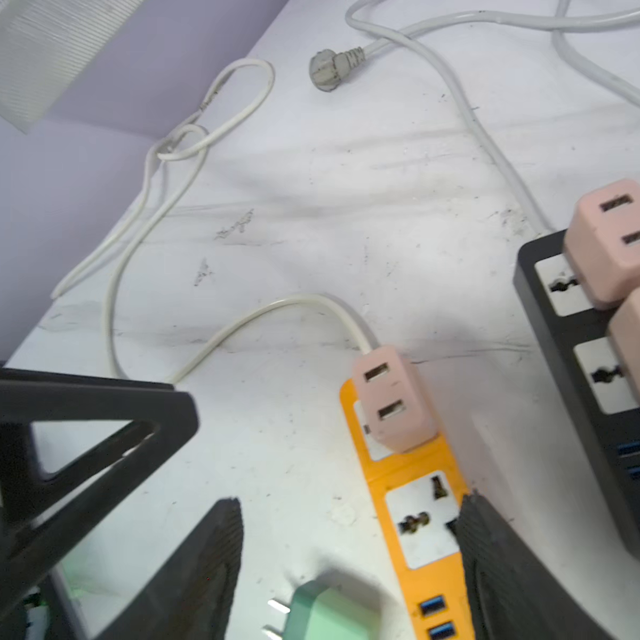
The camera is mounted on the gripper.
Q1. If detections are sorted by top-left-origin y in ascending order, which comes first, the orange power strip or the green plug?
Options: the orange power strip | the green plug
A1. the orange power strip

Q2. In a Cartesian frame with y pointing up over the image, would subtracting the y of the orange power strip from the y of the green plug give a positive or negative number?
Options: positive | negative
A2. negative

